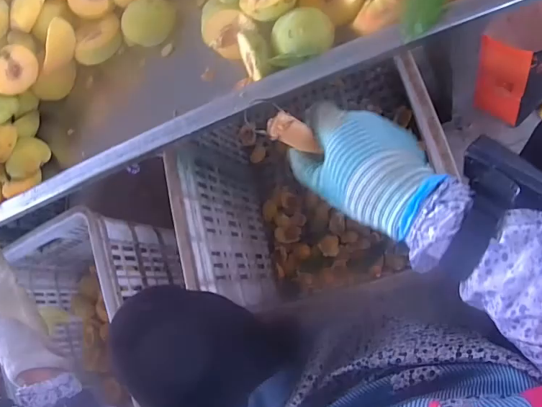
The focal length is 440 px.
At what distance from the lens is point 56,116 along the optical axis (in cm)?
55.4

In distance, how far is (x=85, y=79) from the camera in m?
0.530

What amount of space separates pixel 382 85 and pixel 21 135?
2.016 ft

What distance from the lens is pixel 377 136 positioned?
1.077 feet

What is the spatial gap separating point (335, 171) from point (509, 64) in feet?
1.266

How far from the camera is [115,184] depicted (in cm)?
119.1

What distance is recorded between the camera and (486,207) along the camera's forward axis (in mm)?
286

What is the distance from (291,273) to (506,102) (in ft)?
1.534

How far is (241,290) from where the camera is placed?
26.58 inches

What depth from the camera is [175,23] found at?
475 mm

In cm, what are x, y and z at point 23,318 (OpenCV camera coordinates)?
(-21.3, 10.5, 33.5)

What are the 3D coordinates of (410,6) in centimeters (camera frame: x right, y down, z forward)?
(11.3, -15.5, 31.7)

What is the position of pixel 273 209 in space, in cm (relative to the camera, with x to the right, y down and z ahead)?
(0.4, 1.2, 82.7)

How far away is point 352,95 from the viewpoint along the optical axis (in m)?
0.799

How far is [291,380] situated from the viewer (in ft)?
1.301
